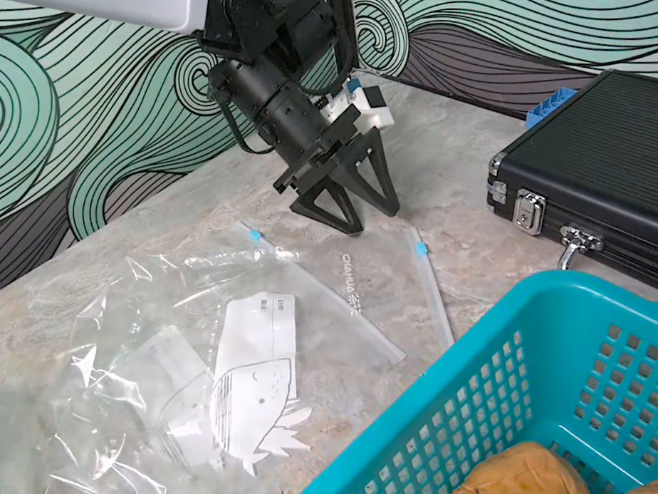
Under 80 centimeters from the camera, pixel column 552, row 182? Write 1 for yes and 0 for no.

1

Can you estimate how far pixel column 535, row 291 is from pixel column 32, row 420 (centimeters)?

44.5 centimeters

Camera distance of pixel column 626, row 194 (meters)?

0.434 meters

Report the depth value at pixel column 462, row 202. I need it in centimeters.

55.9 centimeters

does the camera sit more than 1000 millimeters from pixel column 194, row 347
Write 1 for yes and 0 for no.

0

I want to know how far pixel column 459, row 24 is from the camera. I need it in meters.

0.692 meters

